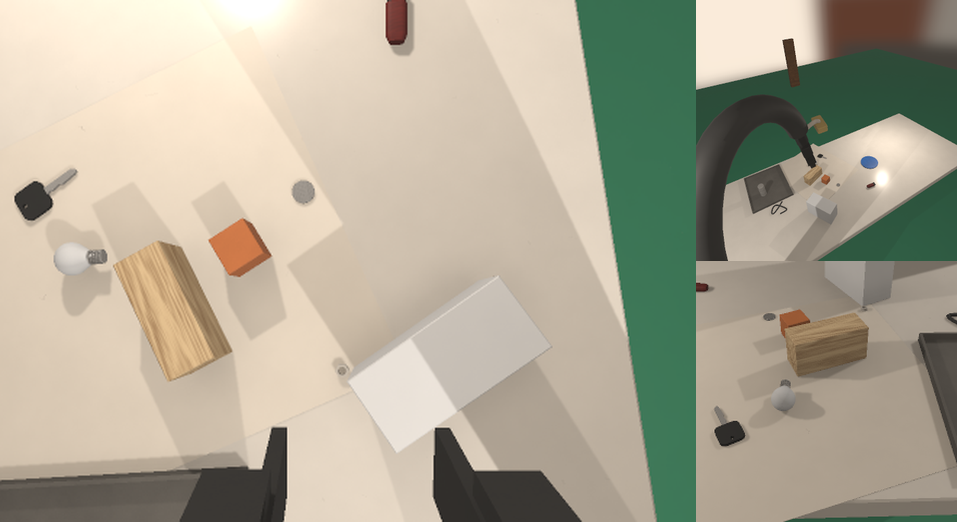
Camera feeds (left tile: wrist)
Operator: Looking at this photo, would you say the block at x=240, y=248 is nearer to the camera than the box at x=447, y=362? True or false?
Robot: False
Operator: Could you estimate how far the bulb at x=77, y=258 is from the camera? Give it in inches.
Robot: Approximately 16.6 in
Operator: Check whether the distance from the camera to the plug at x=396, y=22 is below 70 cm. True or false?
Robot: True
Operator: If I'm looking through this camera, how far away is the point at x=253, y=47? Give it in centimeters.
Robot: Approximately 44.9 cm
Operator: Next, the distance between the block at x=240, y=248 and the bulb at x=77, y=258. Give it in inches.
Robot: Approximately 5.4 in
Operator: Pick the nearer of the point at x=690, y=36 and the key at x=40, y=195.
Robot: The key at x=40, y=195
